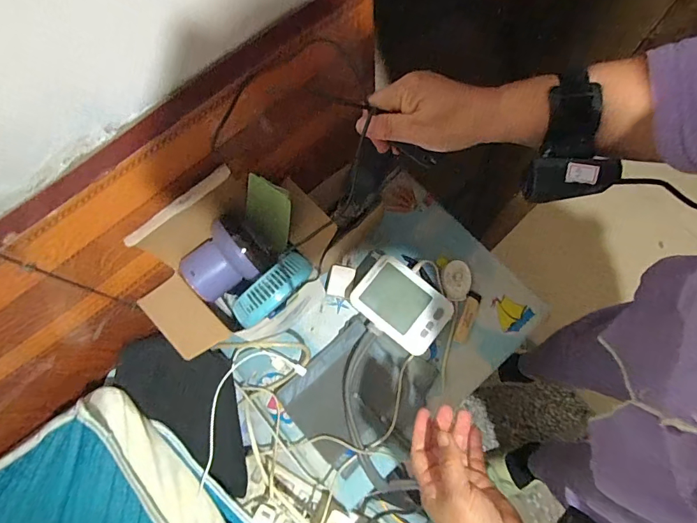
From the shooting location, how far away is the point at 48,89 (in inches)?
11.37

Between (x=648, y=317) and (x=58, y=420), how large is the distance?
0.752m

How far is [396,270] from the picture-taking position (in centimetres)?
60.8

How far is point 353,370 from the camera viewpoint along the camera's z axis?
2.010ft

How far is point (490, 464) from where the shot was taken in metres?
1.028

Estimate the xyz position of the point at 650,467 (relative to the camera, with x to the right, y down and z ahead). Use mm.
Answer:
(322, 220, 444)

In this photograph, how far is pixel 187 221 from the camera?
46.3 cm

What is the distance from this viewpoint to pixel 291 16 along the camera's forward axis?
36.8 cm

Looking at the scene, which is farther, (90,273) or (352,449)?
(352,449)

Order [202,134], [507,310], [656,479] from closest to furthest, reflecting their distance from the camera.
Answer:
[202,134]
[656,479]
[507,310]

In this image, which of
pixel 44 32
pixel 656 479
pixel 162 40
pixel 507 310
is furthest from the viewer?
pixel 507 310

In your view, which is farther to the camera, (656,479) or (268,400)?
(268,400)

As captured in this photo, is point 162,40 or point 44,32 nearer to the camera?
point 44,32

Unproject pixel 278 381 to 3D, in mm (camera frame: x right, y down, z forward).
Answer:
(-104, 178, 622)

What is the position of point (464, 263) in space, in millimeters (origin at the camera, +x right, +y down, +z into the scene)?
(177, 3, 636)

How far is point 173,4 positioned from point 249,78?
0.313ft

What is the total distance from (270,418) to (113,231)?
1.155 ft

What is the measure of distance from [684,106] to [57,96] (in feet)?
1.449

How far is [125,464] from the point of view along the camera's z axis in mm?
535

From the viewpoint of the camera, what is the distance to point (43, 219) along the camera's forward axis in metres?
0.343

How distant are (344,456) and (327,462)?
0.088ft

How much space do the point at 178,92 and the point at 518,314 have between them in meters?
0.535

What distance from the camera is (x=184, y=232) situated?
46.9cm
